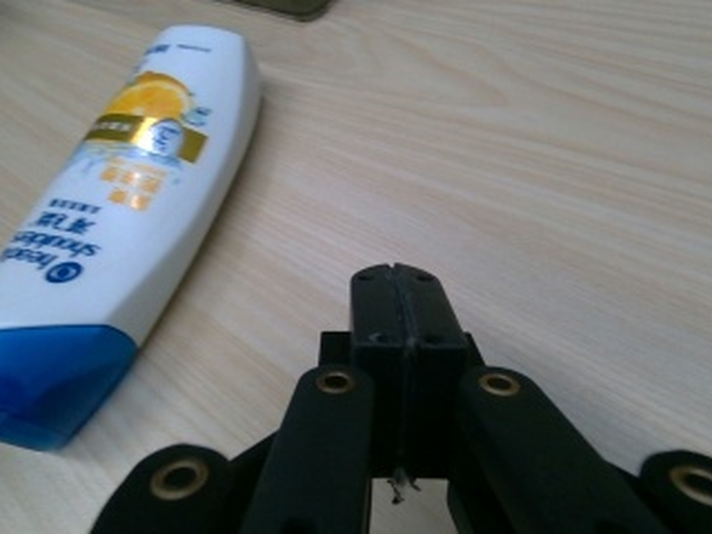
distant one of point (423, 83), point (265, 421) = point (423, 83)
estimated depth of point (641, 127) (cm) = 17.1
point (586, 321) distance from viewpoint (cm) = 13.9
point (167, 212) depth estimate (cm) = 15.8
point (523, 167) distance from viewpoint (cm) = 17.1
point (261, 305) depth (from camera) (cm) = 16.1
